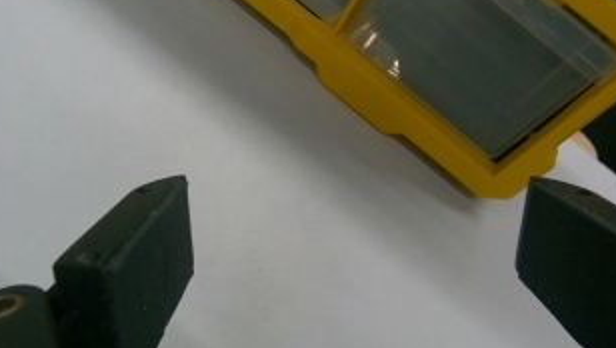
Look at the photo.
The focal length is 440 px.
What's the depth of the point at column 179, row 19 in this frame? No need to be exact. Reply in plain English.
Close to 235 mm.
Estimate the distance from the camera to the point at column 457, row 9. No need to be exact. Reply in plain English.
I'd estimate 215 mm.
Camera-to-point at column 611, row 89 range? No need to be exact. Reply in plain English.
Around 192 mm.
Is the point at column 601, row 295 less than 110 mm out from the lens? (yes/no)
Yes
